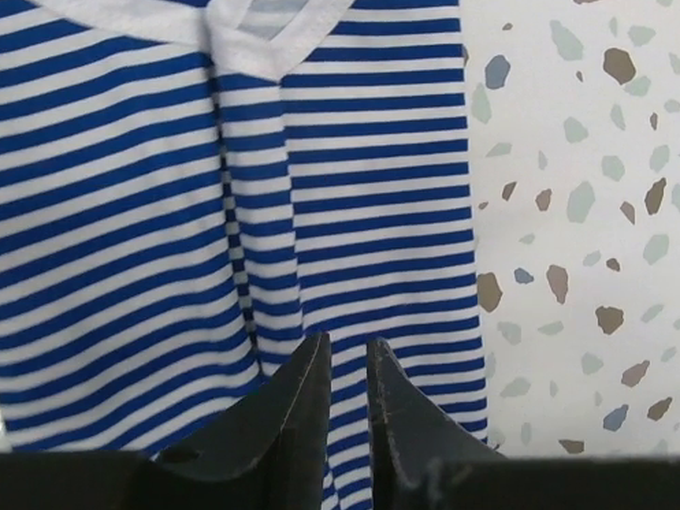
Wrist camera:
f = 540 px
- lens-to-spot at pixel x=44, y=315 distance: 189 mm
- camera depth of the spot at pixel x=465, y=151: 229 mm
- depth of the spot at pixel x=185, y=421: 208 mm
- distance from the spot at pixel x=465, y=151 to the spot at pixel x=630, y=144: 97 mm
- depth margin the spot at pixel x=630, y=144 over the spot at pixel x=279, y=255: 55 mm
